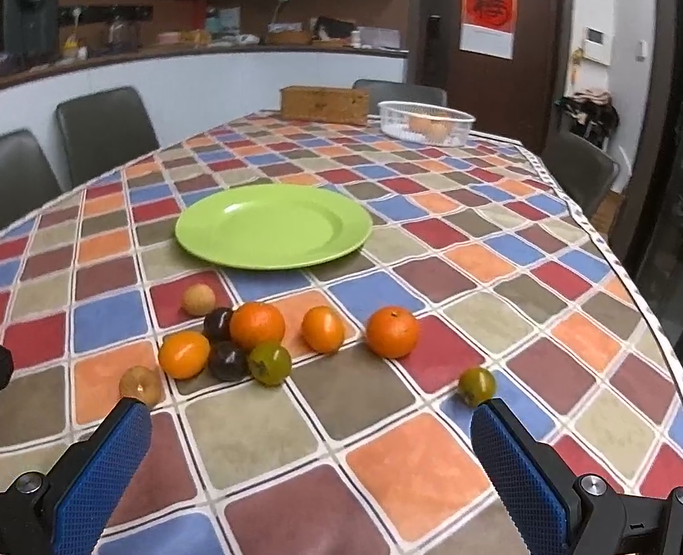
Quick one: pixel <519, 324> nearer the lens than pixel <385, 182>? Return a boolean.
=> true
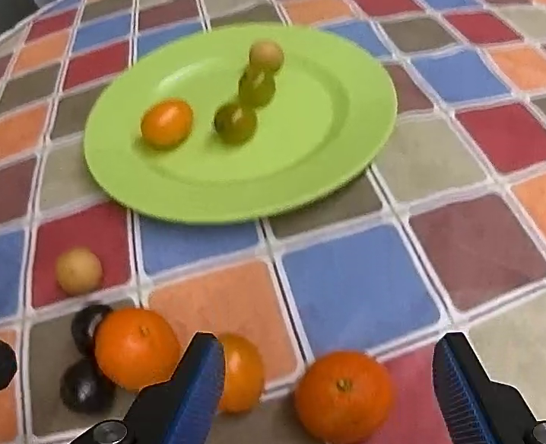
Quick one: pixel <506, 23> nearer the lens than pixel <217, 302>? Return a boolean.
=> false
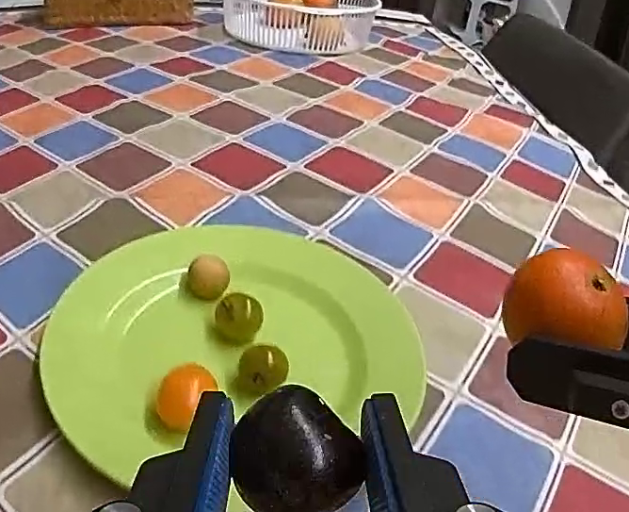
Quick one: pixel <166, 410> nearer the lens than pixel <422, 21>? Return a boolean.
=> true
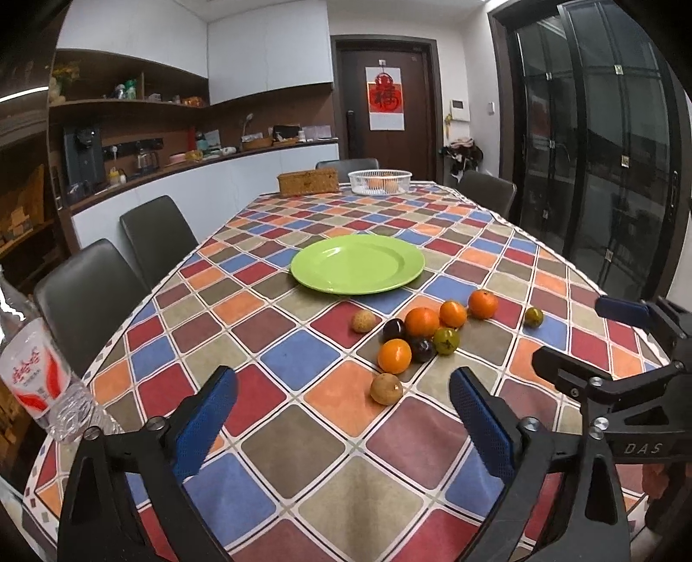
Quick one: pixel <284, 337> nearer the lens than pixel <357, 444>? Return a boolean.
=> false
